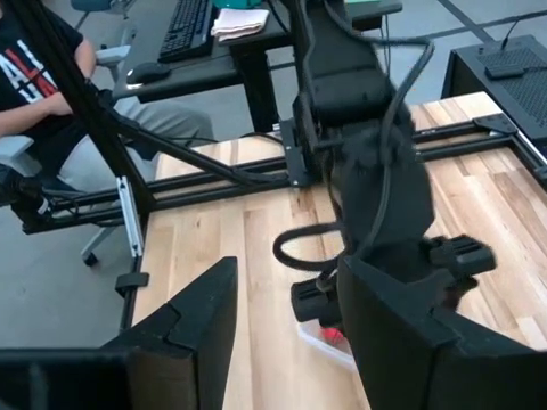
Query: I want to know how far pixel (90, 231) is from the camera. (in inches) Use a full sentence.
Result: Seen from the camera, pixel (90, 231) lies at a depth of 76.5 in.
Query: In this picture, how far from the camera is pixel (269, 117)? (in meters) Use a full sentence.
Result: The z-distance from the camera to pixel (269, 117) is 1.118 m.
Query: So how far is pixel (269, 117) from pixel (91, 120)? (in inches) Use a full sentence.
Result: A straight line from pixel (269, 117) to pixel (91, 120) would be 24.4 in long.
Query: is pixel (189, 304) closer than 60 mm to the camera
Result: no
